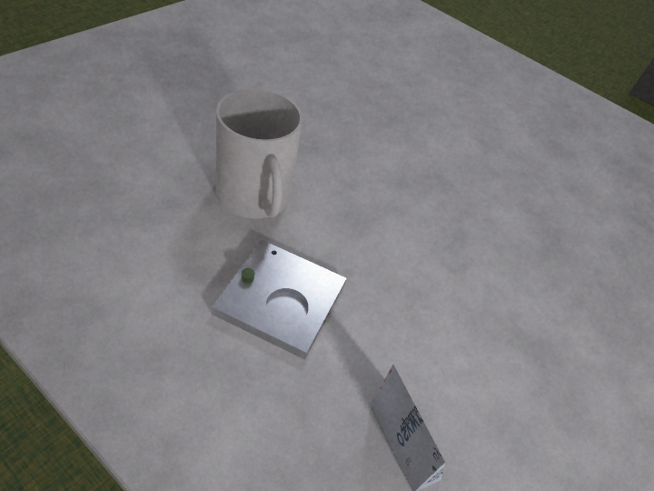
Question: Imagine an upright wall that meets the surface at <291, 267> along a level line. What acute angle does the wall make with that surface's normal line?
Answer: about 0 degrees

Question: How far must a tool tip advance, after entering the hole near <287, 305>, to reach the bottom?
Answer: about 0.7 cm

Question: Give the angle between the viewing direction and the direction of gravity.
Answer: about 41 degrees

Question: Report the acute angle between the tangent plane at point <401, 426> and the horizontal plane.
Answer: about 90 degrees

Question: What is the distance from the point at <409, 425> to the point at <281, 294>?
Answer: about 18.7 cm

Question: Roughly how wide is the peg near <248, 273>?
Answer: about 1.3 cm

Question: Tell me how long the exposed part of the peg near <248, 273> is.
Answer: about 0.8 cm

